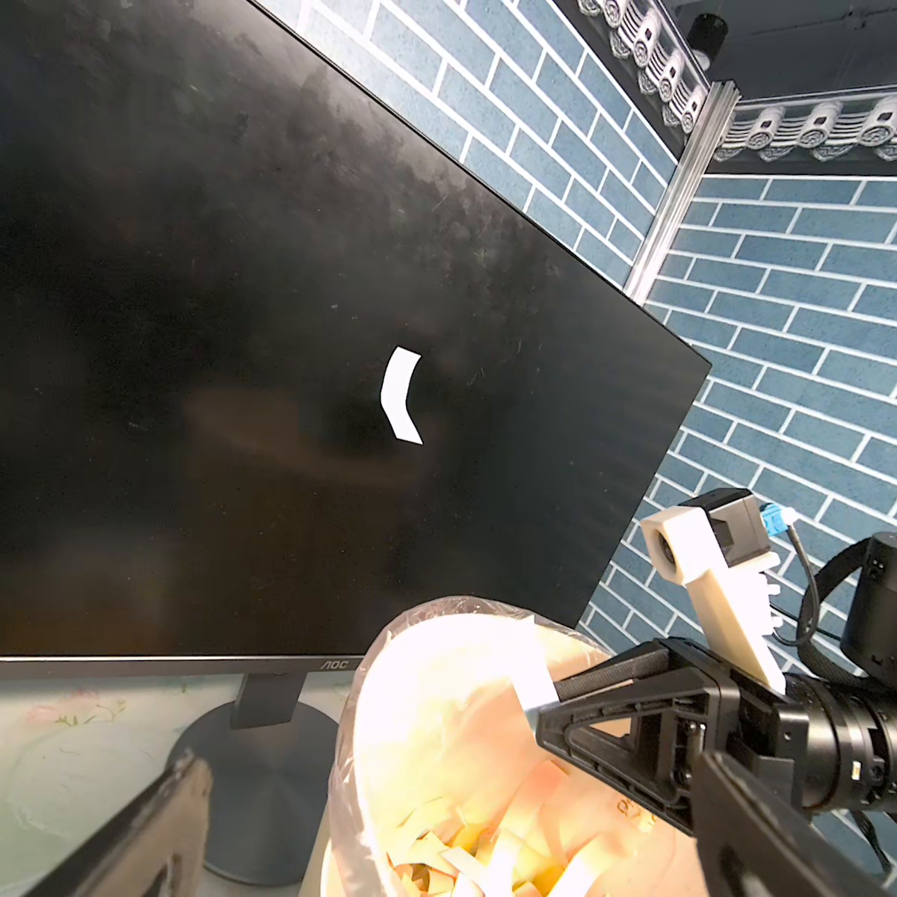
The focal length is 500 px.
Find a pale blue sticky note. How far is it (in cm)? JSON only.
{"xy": [401, 398], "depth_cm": 35.0}
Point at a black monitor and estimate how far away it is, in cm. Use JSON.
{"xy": [98, 349], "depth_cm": 25.2}
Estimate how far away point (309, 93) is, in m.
0.252
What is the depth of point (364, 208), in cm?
28.7
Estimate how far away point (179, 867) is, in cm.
8.1
